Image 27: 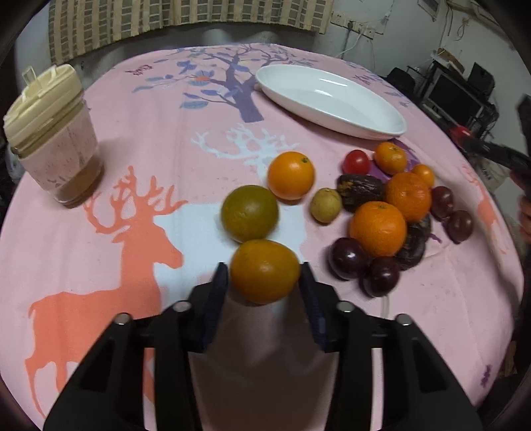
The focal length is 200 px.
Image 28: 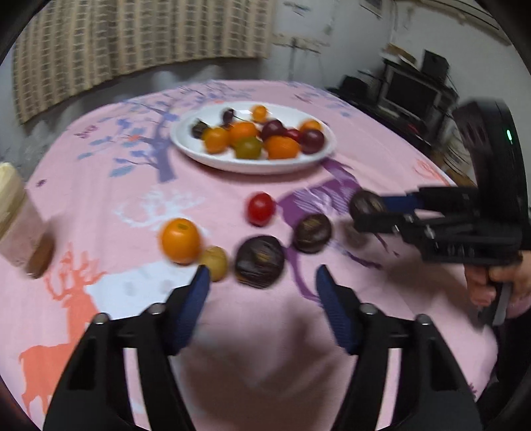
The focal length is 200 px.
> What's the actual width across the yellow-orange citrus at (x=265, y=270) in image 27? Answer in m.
The yellow-orange citrus at (x=265, y=270) in image 27: about 0.036 meters.
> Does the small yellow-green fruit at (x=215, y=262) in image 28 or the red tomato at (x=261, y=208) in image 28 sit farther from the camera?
The red tomato sits farther back.
